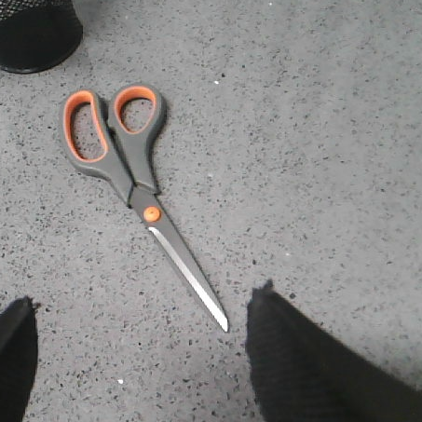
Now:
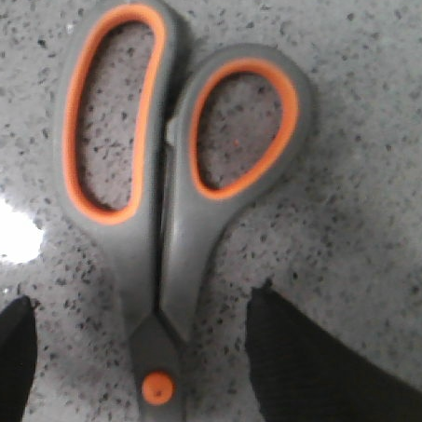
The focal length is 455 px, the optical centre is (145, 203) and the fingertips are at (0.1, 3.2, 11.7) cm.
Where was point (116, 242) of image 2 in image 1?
[104, 163]
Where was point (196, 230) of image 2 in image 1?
[134, 145]
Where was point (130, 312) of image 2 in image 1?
[123, 187]
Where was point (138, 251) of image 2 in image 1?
[114, 161]
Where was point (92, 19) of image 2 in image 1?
[64, 103]
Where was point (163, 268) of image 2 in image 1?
[129, 165]
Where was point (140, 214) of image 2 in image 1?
[110, 151]
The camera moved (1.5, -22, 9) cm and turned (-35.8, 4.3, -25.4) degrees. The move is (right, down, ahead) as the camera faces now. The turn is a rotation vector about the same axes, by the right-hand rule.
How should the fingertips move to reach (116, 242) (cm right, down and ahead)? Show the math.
In image 1: (104, 163)
Lens distortion: small
Corrected for the turn = (104, 163) rotated by (35.8, -4.3, 25.4) degrees = (157, -211)
Disparity in y = -211 − 242 = -453 px
Pixels from centre = -211 − 203 = -414 px
Depth = (focal length × move down − pixels from centre × move ahead) / disparity = (455 × (-22) − (-414) × 9) / (-453) = (-10010 − (-3726)) / (-453) = -6284 / (-453) = 13.9 cm
Right of the camera = (x − centre x) × depth / focal length = (116 − 145) × 13.9 / 455 = -0.9 cm
Down from the camera = (y − centre y) × depth / focal length = (242 − 203) × 13.9 / 455 = 1.2 cm
Offset = (right, down, depth) − fingertips = (-0.9, 1.2, 13.9) − (0.1, 3.2, 11.7) = (-1.0, -2.0, 2.2) cm
Between the fingers? no
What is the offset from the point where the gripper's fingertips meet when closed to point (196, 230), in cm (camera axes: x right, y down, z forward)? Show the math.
In image 1: (134, 145)
Lens distortion: small
Corrected for the turn = (134, 145) rotated by (35.8, -4.3, 25.4) degrees = (204, -218)
Disparity in y = -218 − 230 = -448 px
Pixels from centre = -218 − 203 = -421 px
Depth = (focal length × move down − pixels from centre × move ahead) / disparity = (455 × (-22) − (-421) × 9) / (-448) = (-10010 − (-3789)) / (-448) = -6221 / (-448) = 13.9 cm
Right of the camera = (x − centre x) × depth / focal length = (196 − 145) × 13.9 / 455 = 1.6 cm
Down from the camera = (y − centre y) × depth / focal length = (230 − 203) × 13.9 / 455 = 0.8 cm
Offset = (right, down, depth) − fingertips = (1.6, 0.8, 13.9) − (0.1, 3.2, 11.7) = (1.5, -2.4, 2.2) cm
Between the fingers? no
